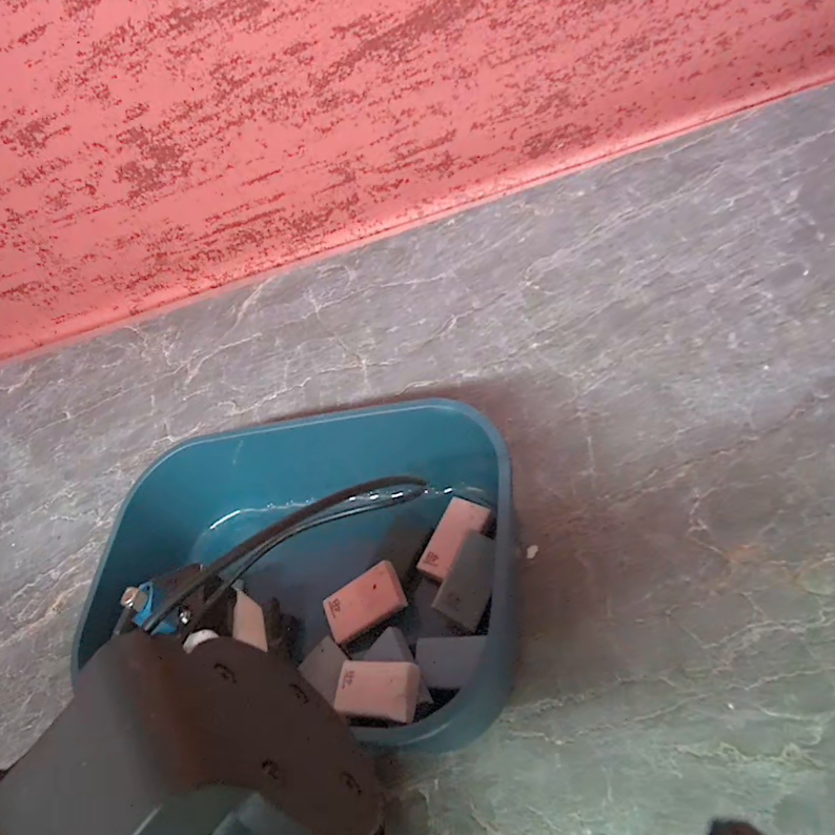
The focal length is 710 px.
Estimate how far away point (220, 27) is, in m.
0.485
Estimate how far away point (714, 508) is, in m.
0.344
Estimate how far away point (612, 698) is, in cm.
32.1
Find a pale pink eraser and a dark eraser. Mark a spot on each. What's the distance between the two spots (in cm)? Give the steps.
Pale pink eraser: pixel (463, 522), depth: about 38.8 cm
Dark eraser: pixel (463, 592), depth: about 36.1 cm
Offset across the image: about 3.2 cm
Depth offset = 38.8 - 36.1 = 2.7 cm
Total distance = sqrt(offset across the image^2 + depth offset^2) = sqrt(3.2^2 + 2.7^2) = 4.2 cm
